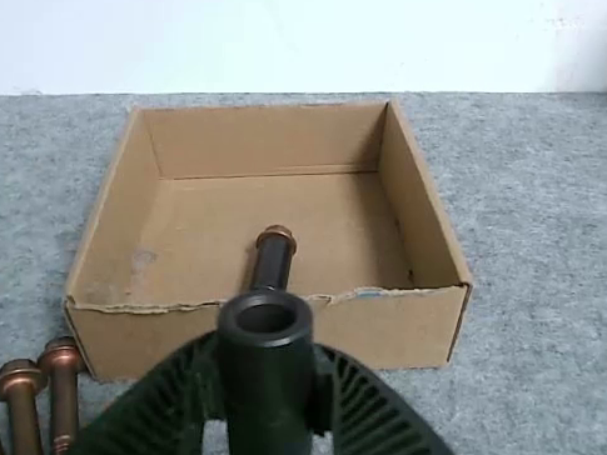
At what distance from the camera does the point at (590, 440) appear in centimetres? No need to be exact. Just the number.
22
What's the distance from my viewpoint to the point at (535, 444) in centimetres? No need to be exact. Just the number.
22
Which one's further back, the point at (290, 101) or the point at (376, 276)?
point at (290, 101)
Looking at this photo, what's the depth of the point at (172, 268) in centimetres? No need to be exact. Just the number.
29
Distance from camera to the point at (31, 173): does it exceed 50 centimeters? Yes or no?
no
What's the spatial distance between the point at (374, 3) and the point at (290, 101) in centimetres? No need to be exact. Just the number.
9
